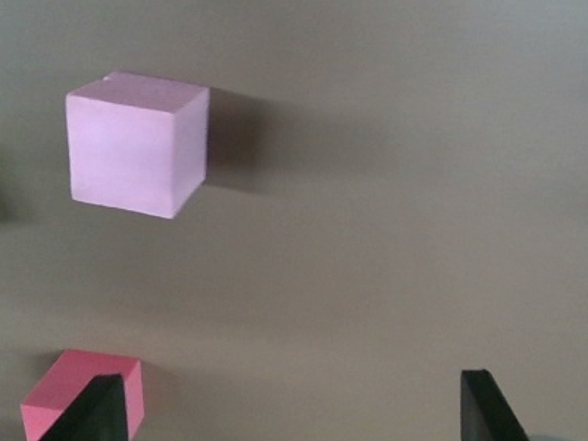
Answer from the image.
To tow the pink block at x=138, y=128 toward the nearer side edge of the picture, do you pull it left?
yes
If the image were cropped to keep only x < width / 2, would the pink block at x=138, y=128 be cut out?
no
